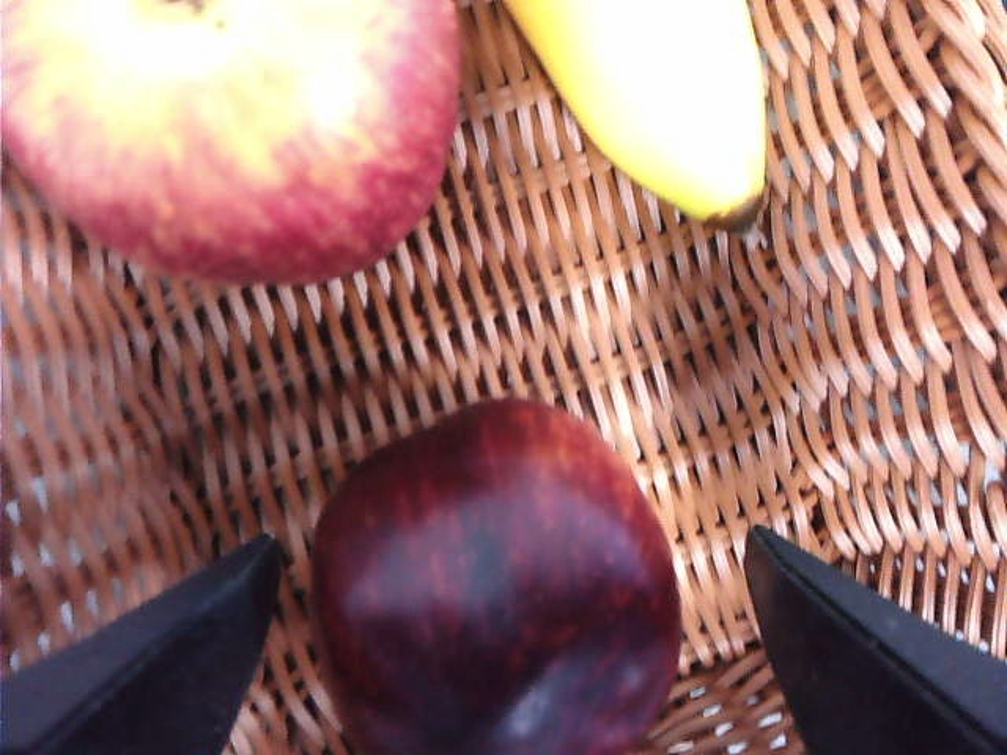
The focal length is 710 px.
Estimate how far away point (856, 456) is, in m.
0.153
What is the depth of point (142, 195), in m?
0.097
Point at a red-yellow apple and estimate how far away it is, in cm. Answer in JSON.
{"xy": [222, 132], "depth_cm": 9.3}
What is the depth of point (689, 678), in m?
0.162
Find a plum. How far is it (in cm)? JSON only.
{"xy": [496, 581], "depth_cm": 9.7}
